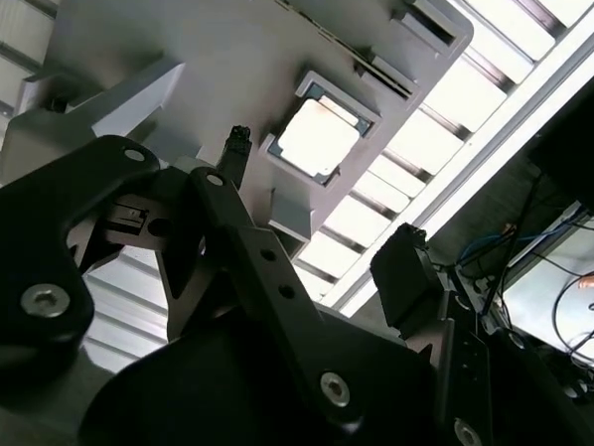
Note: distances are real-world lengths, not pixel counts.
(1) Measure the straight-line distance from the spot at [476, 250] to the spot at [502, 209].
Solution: 0.163m
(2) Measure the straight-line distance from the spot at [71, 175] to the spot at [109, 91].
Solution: 0.105m
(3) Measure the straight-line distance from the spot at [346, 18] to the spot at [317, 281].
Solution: 0.210m
